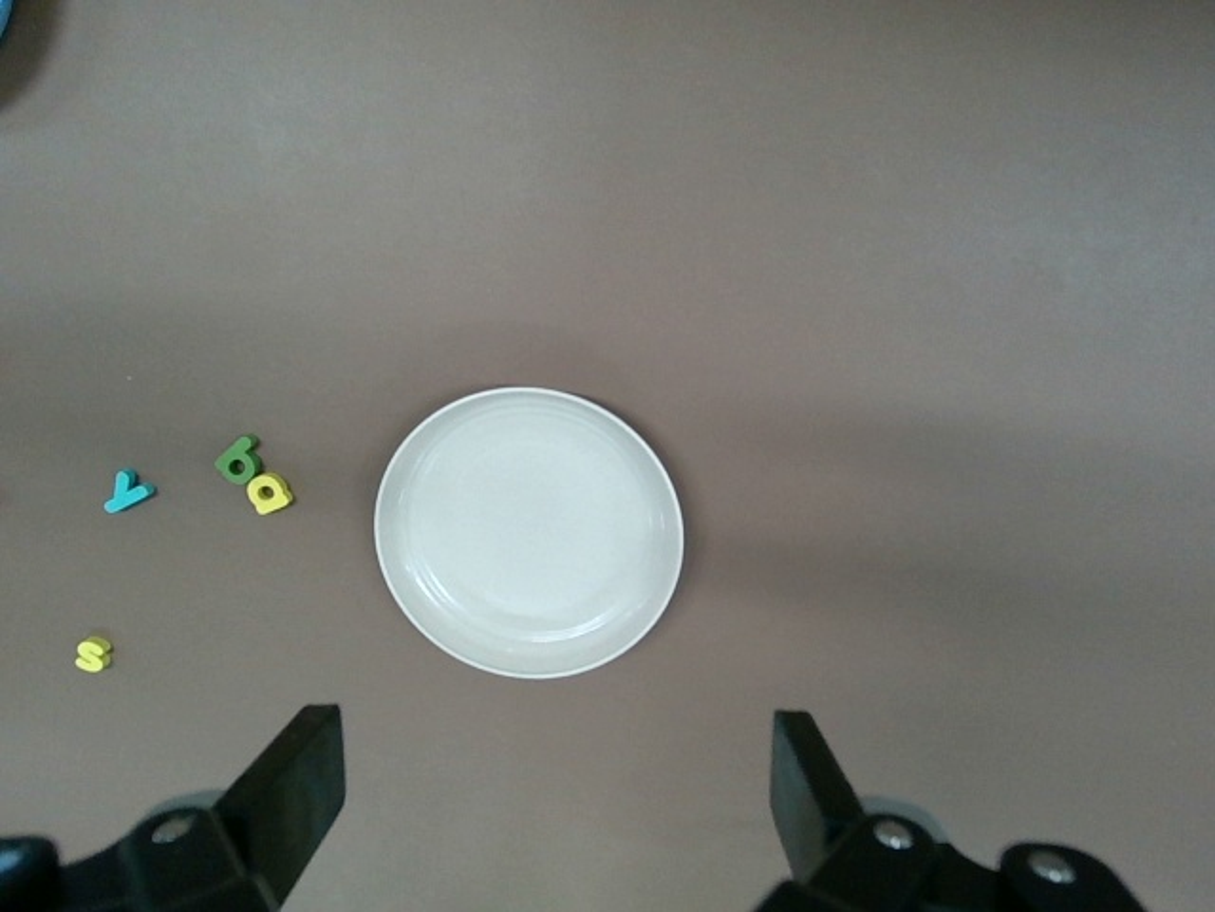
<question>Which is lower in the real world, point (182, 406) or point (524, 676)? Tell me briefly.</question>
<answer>Of point (182, 406) and point (524, 676), point (182, 406) is lower.</answer>
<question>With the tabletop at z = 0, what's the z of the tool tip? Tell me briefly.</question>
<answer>To bring its tips level with the tabletop, the hand must descend 320 millimeters.</answer>
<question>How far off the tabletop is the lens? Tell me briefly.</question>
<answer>The lens's height over the tabletop is 462 millimeters.</answer>
